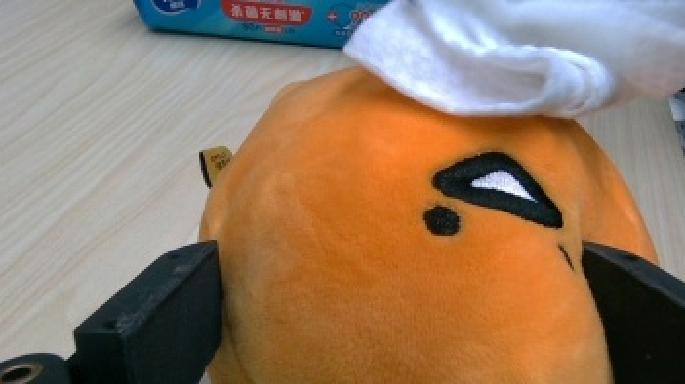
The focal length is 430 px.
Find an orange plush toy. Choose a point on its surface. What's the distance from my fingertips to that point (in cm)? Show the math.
Where the fingertips would meet: at (391, 262), depth ≈ 11.4 cm
Orange plush toy: at (402, 217), depth ≈ 7.3 cm
Ahead = object depth − fingertip depth = 7.3 − 11.4 = -4.1 cm
Right of the fingertips ≈ -0.1 cm
Down from the fingertips ≈ -1.0 cm
Straight-line distance = √(ahead² + right² + down²) = √((-4.1)² + (-0.1)² + (-1.0)²) = 4.2 cm
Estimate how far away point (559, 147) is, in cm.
8.6
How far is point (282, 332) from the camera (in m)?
0.073
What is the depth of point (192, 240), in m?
0.186
